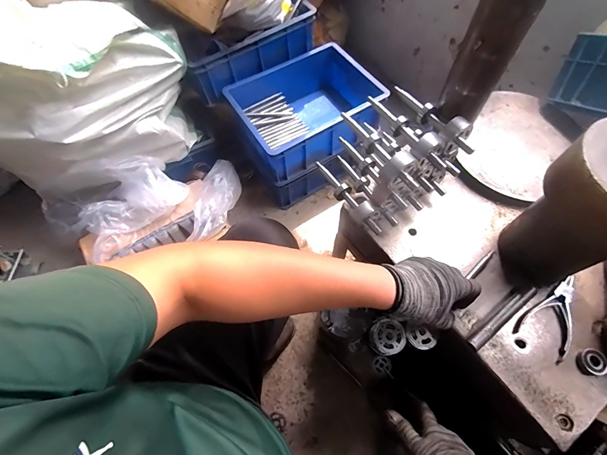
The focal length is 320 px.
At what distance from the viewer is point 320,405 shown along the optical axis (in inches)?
32.63

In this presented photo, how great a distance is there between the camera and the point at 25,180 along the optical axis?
87.6cm

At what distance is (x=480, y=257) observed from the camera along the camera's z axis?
0.502 metres

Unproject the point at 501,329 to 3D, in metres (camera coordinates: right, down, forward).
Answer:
(0.294, 0.150, 0.458)

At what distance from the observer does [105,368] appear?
9.85 inches

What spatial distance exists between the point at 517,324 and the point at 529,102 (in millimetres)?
465

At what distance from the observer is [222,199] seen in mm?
906

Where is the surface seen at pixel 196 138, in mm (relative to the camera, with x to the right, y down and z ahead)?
(-339, -285, 1045)

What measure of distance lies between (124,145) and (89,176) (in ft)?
0.440

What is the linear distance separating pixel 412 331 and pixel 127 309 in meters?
0.401

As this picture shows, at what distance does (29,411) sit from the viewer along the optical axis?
0.611 ft

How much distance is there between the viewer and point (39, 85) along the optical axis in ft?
2.276

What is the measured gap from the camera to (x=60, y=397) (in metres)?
0.203

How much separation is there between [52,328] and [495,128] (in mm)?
708

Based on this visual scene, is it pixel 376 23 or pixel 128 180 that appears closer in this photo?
pixel 128 180

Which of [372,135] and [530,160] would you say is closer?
[372,135]

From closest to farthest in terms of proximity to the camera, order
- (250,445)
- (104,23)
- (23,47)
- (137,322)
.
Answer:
(137,322) → (250,445) → (23,47) → (104,23)

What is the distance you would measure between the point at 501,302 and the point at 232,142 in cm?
86.9

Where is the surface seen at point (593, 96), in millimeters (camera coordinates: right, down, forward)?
(518, -234, 551)

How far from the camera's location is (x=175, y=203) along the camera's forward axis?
927mm

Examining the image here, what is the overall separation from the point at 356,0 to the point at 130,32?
0.850 meters

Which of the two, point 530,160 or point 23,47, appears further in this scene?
point 23,47

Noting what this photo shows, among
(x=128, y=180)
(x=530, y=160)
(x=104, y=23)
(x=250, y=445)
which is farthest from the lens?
(x=128, y=180)
